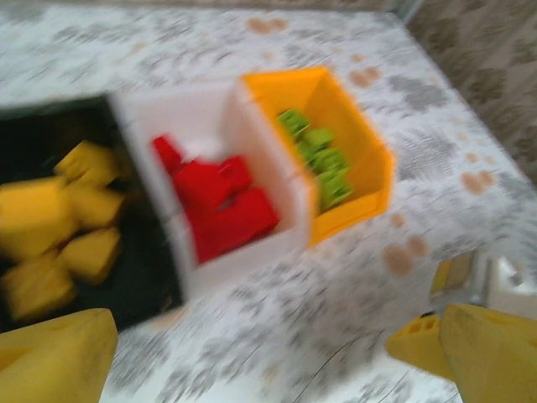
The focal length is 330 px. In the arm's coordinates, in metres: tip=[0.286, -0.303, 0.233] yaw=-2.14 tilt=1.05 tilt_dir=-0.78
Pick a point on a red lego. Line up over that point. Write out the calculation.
Red lego: at (233, 168)
Spot straight below the gripper: (189, 377)
Gap right in the picture ≈ 0.016 m
Gap up in the picture ≈ 0.184 m
Picture right, in the arm's axes = (cos(yaw), sin(yaw)) = (cos(-2.14), sin(-2.14)) = (-0.539, -0.842)
Picture up, in the arm's axes = (-sin(yaw), cos(yaw)) = (0.842, -0.539)
Move = gap right × picture right + gap up × picture up = 0.016 × (-0.539, -0.842) + 0.184 × (0.842, -0.539) = (0.146, -0.113) m
Goal = tip + move = (0.286, -0.303) + (0.146, -0.113) = (0.432, -0.416) m
Length of the move = √(0.146² + (-0.113)²) = 0.185 m
Lined up before the move (within 0.02 m)? 0.185 ≥ 0.02, so no
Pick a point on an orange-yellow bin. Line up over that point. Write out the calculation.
Orange-yellow bin: at (306, 90)
Spot straight below the gripper: (189, 377)
Gap right in the picture ≈ 0.094 m
Gap up in the picture ≈ 0.302 m
Picture right, in the arm's axes = (cos(yaw), sin(yaw)) = (cos(-2.14), sin(-2.14)) = (-0.539, -0.842)
Picture up, in the arm's axes = (-sin(yaw), cos(yaw)) = (0.842, -0.539)
Move = gap right × picture right + gap up × picture up = 0.094 × (-0.539, -0.842) + 0.302 × (0.842, -0.539) = (0.204, -0.242) m
Goal = tip + move = (0.286, -0.303) + (0.204, -0.242) = (0.490, -0.545) m
Length of the move = √(0.204² + (-0.242)²) = 0.317 m
Lined up before the move (within 0.02 m)? 0.317 ≥ 0.02, so no
